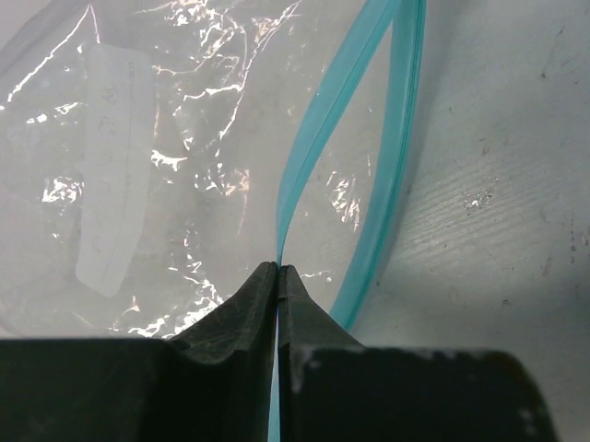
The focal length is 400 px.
Compare the depth of the surface at (x=121, y=139) and the teal zipper at (x=337, y=101). Which is farther? -> The surface at (x=121, y=139) is further away.
Please report the distance between the lens and the surface at (x=521, y=98). Roughly is fine. -> Roughly 167 mm.
How far back from the lens is the surface at (x=116, y=308)? Roughly is fine. -> It's 291 mm away.
Let me know the depth of the surface at (x=70, y=172). Roughly is fine. -> Its depth is about 327 mm.
At what distance from the camera does the surface at (x=439, y=324) appear? Roughly is fine. -> Estimated at 179 mm.
